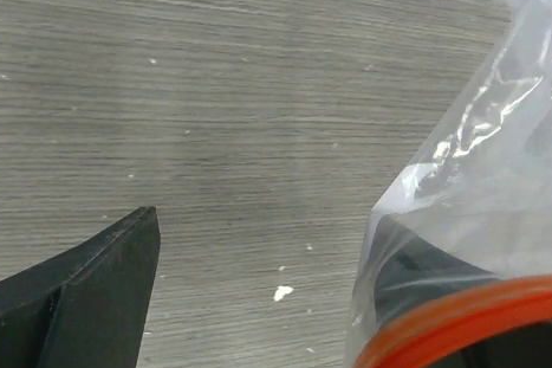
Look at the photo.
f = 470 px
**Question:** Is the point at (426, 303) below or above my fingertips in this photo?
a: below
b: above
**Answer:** a

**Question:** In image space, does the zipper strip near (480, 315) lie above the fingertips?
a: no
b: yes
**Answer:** a

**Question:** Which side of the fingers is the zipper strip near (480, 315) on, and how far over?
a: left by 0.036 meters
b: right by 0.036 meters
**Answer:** b

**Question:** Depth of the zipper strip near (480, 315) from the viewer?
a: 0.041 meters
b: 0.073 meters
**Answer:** b

